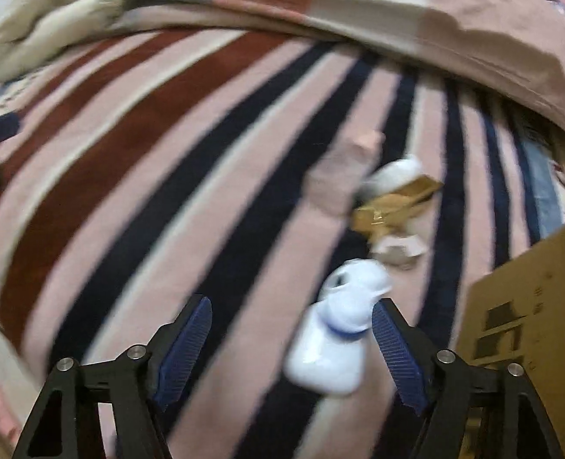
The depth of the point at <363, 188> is 18 cm.
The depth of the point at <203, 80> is 25 cm.
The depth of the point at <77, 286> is 14 cm.
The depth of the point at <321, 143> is 22 cm.
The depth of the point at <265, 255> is 17 cm.
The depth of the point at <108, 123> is 21 cm.
